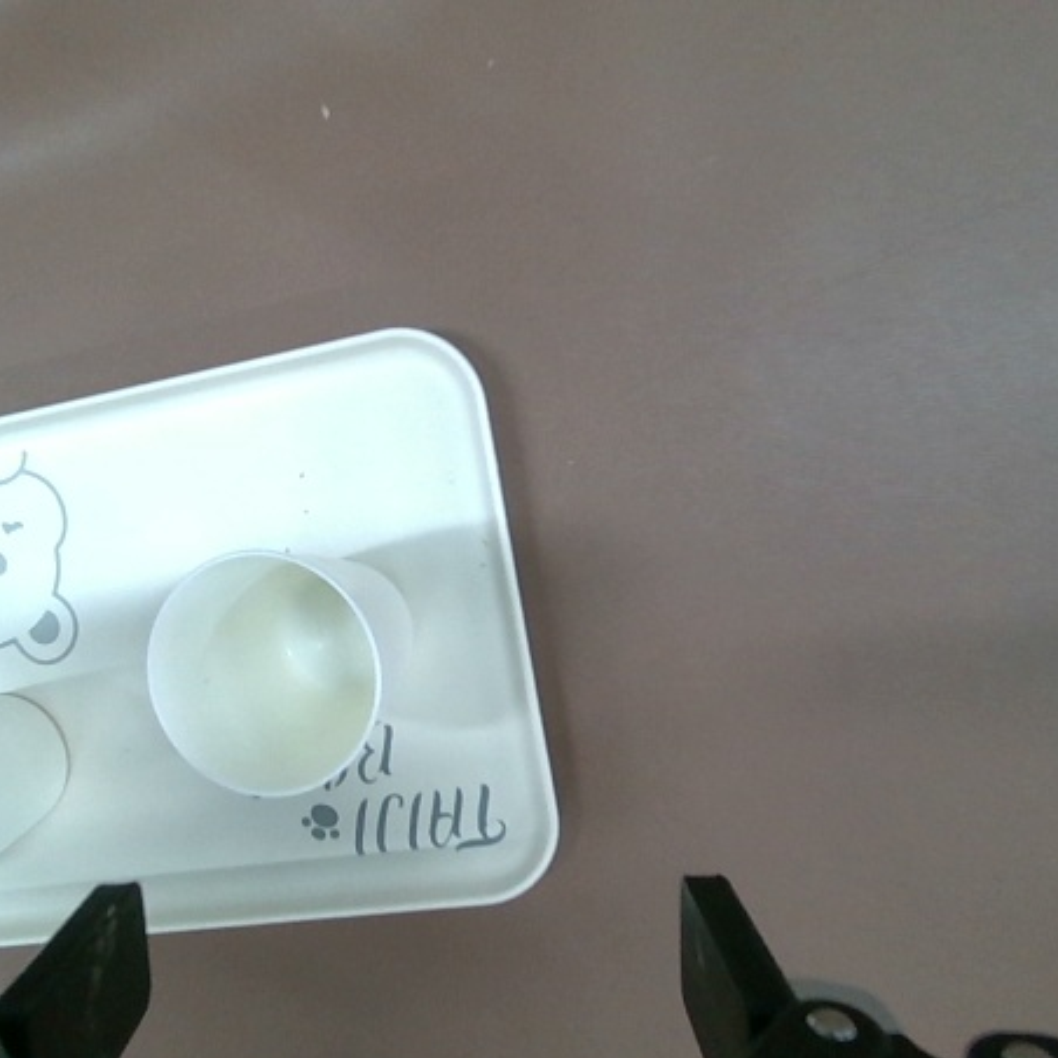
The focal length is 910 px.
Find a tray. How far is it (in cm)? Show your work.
Location: (307, 448)
Endpoints: (125, 390), (222, 926)
Size in the image = sqrt((222 - 125)^2 + (926 - 390)^2) = 545 px
Real size ≈ 22.1 cm
Depth = focal length * real size / size in the image = 910 * 22.1 / 545 = 36.9 cm
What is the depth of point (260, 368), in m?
0.347
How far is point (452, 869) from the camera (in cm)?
35.5
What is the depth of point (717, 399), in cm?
32.6
